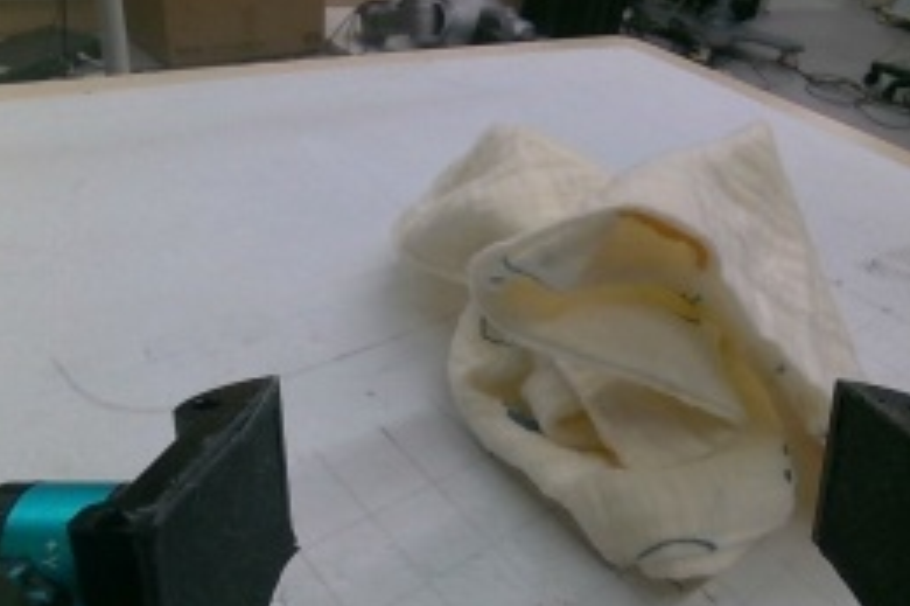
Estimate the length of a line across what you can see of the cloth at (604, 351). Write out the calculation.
Actual span ≈ 10.1 cm
Opposite edges: (461, 407), (817, 269)
Span in pixels = sqrt((817 - 461)^2 + (407 - 269)^2) = 382 px
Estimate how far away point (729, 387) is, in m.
0.180
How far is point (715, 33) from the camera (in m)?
3.256
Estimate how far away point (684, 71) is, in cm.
55.0
